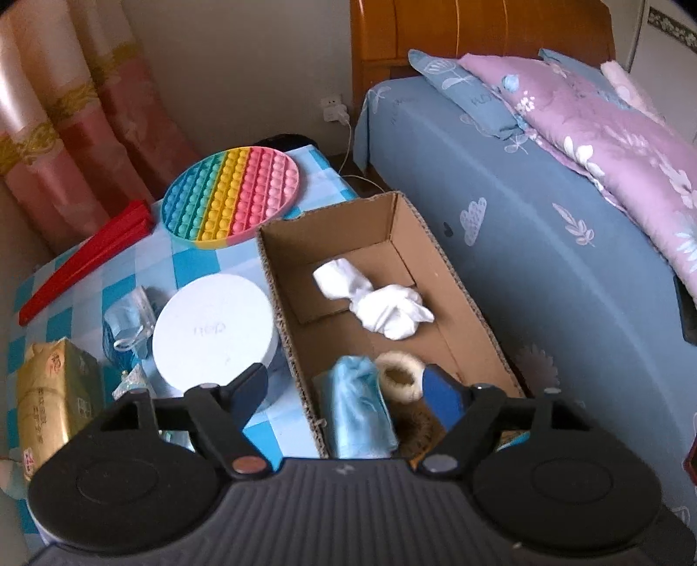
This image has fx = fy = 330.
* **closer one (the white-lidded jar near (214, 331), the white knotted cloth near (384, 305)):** The white-lidded jar
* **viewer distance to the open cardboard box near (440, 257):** 9.7 inches
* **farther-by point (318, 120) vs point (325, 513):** 41.5 inches
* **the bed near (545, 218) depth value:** 20.6 inches
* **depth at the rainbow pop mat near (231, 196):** 15.3 inches
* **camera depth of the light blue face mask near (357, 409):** 7.6 inches
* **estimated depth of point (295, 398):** 10.2 inches
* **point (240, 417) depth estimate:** 3.9 inches
